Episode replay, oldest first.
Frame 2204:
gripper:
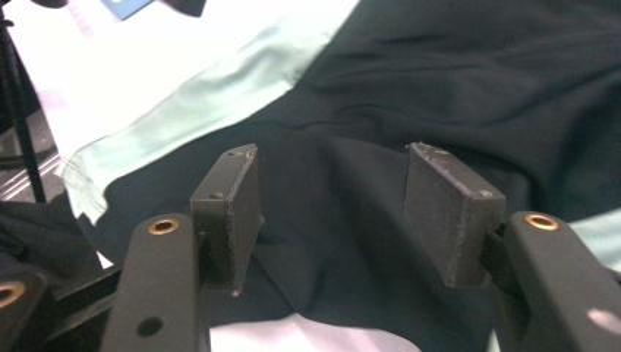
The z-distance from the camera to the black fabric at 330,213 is 7.3 inches.
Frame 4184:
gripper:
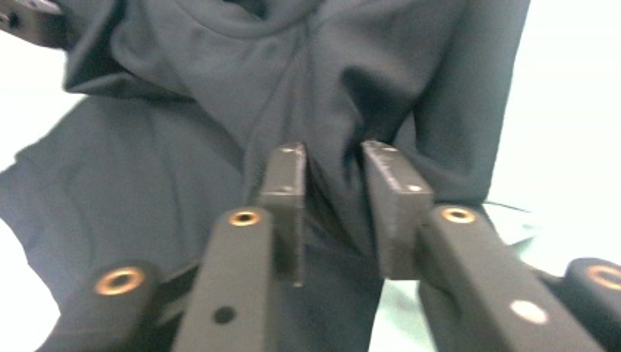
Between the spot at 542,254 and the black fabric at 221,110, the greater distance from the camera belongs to the black fabric at 221,110.
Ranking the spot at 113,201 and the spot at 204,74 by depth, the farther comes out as the spot at 113,201.
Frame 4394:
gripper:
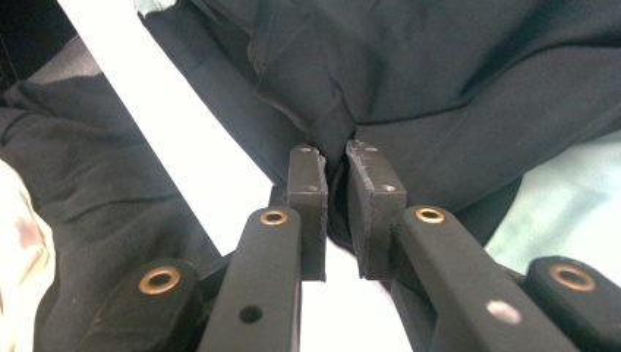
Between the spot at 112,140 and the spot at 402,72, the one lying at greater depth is the spot at 112,140.
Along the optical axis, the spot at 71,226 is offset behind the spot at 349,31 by 2.4 inches.
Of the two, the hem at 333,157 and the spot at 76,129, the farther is the spot at 76,129.
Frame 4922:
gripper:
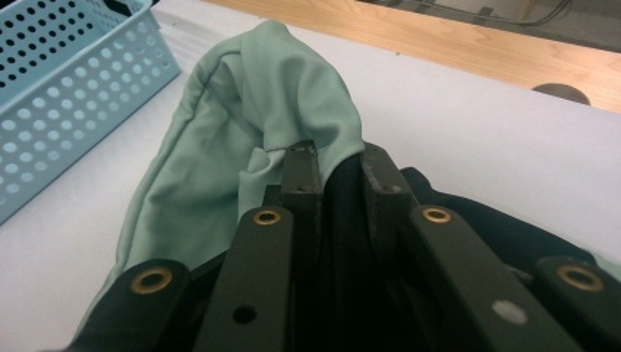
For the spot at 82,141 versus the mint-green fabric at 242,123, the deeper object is the spot at 82,141.
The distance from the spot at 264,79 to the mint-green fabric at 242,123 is 1.3 inches.
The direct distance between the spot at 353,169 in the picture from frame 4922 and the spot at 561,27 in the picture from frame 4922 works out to 65.2 inches.
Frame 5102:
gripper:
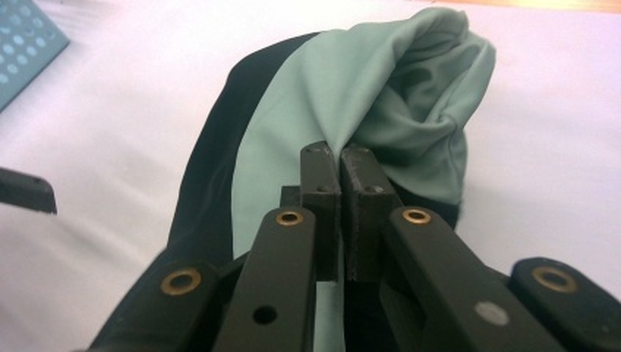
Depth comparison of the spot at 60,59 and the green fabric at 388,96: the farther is the spot at 60,59.
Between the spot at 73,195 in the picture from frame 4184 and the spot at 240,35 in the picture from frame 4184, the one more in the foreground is the spot at 240,35 in the picture from frame 4184.
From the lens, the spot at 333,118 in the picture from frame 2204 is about 8.2 inches away.
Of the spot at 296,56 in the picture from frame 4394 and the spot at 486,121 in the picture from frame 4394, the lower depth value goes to the spot at 486,121 in the picture from frame 4394.
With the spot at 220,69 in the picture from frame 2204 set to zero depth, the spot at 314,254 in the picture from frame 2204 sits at -3.4 inches.
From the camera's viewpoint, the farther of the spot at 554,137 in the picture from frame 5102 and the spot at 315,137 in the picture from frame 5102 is the spot at 554,137 in the picture from frame 5102.
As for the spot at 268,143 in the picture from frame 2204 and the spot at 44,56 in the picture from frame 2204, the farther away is the spot at 44,56 in the picture from frame 2204.
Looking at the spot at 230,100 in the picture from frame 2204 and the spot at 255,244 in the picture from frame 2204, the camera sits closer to the spot at 255,244 in the picture from frame 2204.
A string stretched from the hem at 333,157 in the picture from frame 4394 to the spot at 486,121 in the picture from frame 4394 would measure 2.3 inches.
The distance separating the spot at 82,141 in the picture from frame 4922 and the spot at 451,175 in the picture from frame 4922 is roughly 14.2 inches.
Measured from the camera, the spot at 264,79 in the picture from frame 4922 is 4.9 inches away.
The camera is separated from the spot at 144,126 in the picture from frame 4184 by 7.1 inches.
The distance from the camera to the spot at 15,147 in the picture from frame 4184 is 8.2 inches.
